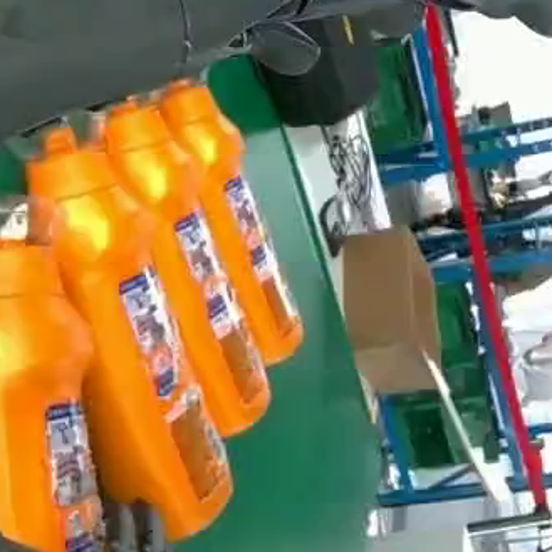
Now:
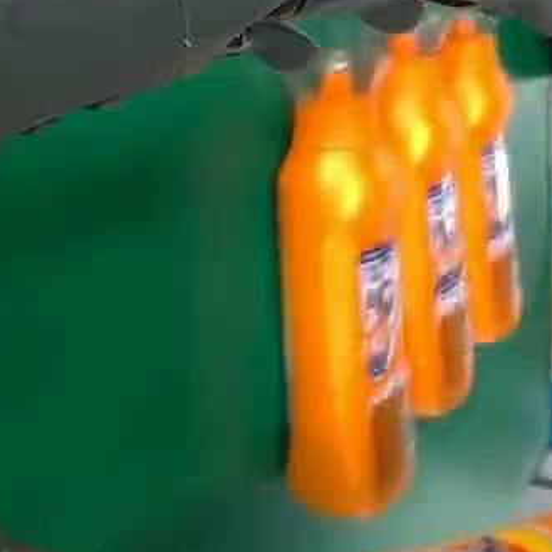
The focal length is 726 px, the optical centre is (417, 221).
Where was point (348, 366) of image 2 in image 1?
[135, 389]
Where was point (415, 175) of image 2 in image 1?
[160, 211]
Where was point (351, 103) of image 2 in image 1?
[78, 154]
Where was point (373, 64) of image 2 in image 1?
[94, 122]
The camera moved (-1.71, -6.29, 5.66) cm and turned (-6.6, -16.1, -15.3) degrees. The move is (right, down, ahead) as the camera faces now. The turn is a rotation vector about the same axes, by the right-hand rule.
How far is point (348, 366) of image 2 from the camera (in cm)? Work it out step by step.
In image 1: (135, 389)
Lens distortion: small
With the camera's turn undone = (135, 389) rotated by (6.6, 16.1, 15.3) degrees = (332, 247)
Parallax in y = 247 - 366 = -119 px
Pixels from centre = 247 - 221 = 26 px
Depth = (focal length · move down - pixels from centre · move ahead) / parallax = (726 · (-6.29) - 26 · 5.66) / (-119) = (-4566.54 - 147.16) / (-119) = -4713.7 / (-119) = 39.6 cm
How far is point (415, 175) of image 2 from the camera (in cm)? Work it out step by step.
In image 1: (160, 211)
Lens distortion: small
With the camera's turn undone = (160, 211) rotated by (6.6, 16.1, 15.3) degrees = (392, 92)
Parallax in y = 92 - 175 = -83 px
Pixels from centre = 92 - 221 = -129 px
Depth = (focal length · move down - pixels from centre · move ahead) / parallax = (726 · (-6.29) - (-129) · 5.66) / (-83) = (-4566.54 - (-730.14)) / (-83) = -3836.4 / (-83) = 46.2 cm
